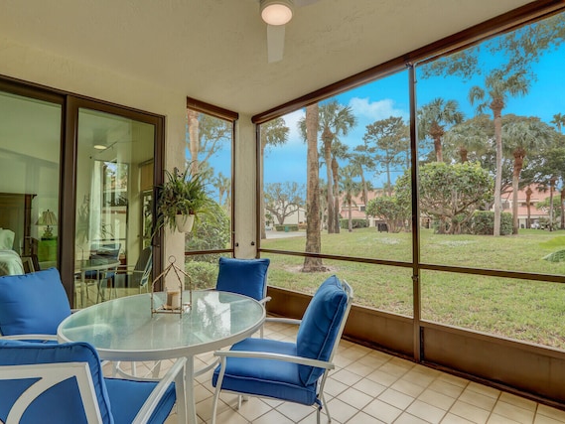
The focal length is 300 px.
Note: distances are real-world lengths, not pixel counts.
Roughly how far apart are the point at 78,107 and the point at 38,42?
1.98 ft

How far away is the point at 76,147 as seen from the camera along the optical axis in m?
2.93

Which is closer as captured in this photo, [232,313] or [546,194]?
[232,313]

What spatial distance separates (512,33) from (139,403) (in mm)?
3672

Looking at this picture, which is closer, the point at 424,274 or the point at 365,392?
the point at 365,392

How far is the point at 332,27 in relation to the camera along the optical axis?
2.49 meters

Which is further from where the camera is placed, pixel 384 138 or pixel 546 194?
pixel 384 138

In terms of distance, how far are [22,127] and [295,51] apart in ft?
8.78

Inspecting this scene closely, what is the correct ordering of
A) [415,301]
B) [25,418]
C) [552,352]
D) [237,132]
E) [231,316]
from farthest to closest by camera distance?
[237,132]
[415,301]
[552,352]
[231,316]
[25,418]

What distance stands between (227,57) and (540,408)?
12.6 ft

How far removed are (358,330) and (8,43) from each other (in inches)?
174

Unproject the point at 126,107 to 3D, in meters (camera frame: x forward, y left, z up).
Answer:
(3.28, 1.77, 1.18)

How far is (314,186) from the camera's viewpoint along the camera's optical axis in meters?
4.16

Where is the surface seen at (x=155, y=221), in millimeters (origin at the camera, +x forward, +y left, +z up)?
(3451, 1510, -118)

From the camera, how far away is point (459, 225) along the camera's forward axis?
2874mm

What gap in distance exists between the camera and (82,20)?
7.56 ft

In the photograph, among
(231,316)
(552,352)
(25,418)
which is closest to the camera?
(25,418)

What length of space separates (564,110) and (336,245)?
2.35 meters

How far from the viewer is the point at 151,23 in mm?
2367

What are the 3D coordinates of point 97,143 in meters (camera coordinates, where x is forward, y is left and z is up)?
(3.12, 2.00, 0.74)

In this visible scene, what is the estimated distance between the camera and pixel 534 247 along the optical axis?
98.4 inches

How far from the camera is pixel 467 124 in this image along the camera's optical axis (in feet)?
9.29

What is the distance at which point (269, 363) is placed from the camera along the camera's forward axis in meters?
1.80
